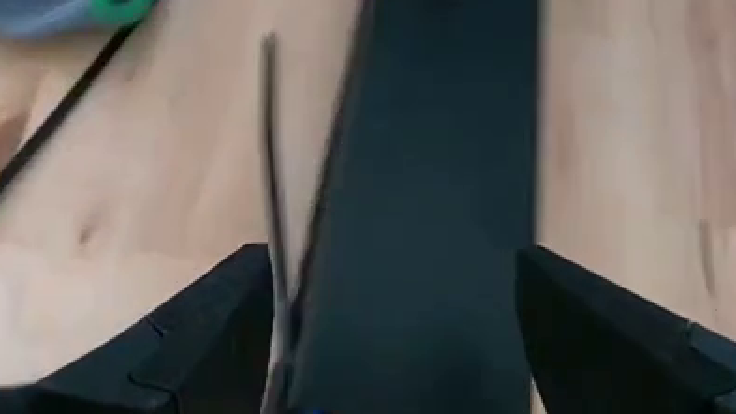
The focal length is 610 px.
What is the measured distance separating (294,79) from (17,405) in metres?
0.198

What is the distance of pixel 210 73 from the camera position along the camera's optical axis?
0.219 metres

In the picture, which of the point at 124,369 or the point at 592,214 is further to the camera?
the point at 592,214

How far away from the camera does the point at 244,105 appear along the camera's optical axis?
217 mm

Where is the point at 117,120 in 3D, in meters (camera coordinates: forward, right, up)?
(0.207, -0.088, 0.030)

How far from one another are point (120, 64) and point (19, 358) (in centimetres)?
10.4

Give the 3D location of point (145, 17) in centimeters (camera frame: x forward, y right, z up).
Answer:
(22.0, -8.4, 7.1)

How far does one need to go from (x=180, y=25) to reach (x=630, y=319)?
0.195 metres

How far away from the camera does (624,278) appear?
224 mm

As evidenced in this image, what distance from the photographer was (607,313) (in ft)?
0.262

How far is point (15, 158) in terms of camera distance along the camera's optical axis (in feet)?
0.644

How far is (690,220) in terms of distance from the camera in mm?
236

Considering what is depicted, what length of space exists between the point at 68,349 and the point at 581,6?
0.236 metres

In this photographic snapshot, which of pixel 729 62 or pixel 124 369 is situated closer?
pixel 124 369

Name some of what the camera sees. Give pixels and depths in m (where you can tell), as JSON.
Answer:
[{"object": "ziptie", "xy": [25, 158], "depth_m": 0.197}, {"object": "thin grey strand", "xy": [274, 186]}]

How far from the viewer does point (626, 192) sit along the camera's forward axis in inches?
9.24

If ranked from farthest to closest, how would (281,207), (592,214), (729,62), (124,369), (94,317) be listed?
1. (729,62)
2. (592,214)
3. (281,207)
4. (94,317)
5. (124,369)

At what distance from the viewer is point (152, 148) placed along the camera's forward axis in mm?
207
